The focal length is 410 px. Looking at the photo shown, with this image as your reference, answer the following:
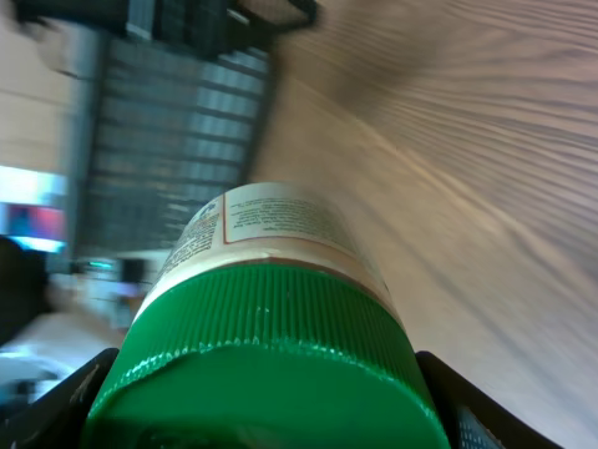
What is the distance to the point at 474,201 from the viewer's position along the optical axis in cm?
34.0

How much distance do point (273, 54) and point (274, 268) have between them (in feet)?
2.034

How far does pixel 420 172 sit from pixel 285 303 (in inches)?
13.54

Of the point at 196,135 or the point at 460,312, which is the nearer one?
the point at 460,312

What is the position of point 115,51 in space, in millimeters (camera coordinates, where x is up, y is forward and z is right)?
(202, 456, -215)

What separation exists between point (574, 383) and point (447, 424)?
0.851ft

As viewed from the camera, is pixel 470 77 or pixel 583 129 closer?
pixel 583 129

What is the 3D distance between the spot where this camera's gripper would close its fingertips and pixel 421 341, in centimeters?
30.9

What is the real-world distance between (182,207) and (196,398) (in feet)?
1.905

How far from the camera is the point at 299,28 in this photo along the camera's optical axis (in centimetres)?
29.6

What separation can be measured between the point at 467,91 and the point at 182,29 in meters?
0.239

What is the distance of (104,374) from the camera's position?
0.076m

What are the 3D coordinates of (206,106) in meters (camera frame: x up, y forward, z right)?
(0.163, 0.553, -0.129)

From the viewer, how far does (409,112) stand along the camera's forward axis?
403mm

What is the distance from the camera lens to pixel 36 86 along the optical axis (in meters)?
1.507

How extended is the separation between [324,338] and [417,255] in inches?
13.16

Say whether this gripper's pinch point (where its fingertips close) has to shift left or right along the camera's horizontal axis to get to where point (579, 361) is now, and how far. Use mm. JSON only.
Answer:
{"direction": "right", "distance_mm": 187}

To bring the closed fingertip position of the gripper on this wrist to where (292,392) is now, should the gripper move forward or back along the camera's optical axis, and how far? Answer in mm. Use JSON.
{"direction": "back", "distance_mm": 30}

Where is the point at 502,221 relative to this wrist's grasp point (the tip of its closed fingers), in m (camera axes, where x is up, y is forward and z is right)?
(0.037, 0.225, 0.162)

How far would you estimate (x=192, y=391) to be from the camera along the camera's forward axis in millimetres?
64

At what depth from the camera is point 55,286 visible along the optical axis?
0.340m

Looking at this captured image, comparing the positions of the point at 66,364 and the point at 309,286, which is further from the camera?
the point at 66,364

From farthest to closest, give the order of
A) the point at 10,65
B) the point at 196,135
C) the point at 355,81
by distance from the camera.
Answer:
the point at 10,65 → the point at 196,135 → the point at 355,81

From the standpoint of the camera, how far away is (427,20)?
39.4cm

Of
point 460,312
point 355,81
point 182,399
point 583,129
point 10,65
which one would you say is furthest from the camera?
point 10,65

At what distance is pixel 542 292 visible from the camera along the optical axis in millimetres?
293

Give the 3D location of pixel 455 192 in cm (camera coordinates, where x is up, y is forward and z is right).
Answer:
(2.7, 35.5, 13.3)
